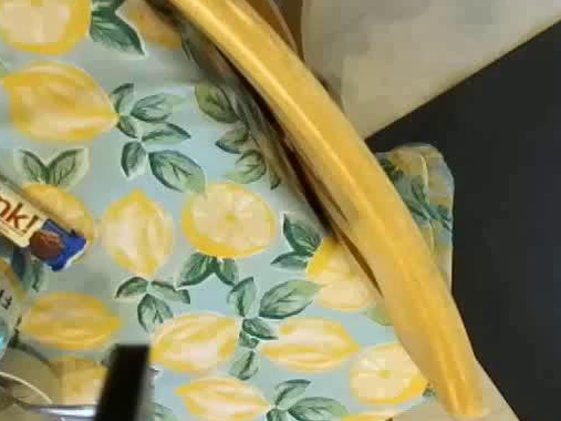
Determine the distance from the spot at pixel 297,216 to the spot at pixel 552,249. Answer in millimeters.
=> 1085 mm
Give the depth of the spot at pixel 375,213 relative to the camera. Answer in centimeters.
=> 47 cm
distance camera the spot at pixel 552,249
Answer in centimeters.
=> 164 cm
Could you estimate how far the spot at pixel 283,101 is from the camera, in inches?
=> 17 in
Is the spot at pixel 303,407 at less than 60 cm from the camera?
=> no
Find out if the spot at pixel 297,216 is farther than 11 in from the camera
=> yes
